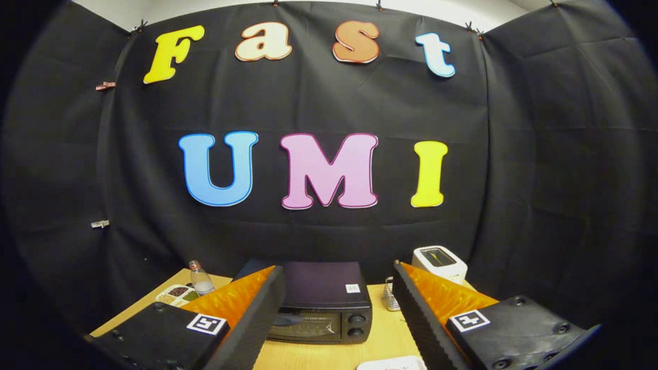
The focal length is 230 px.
Depth check: which is nearer the camera, the surface at column 453, row 155 or the surface at column 205, row 72?
The surface at column 205, row 72
Estimate the real-world distance between the surface at column 322, row 138 and the surface at column 315, row 228.
14.5 inches
Tell me the distance from the camera to the surface at column 426, row 309.
3.3 inches
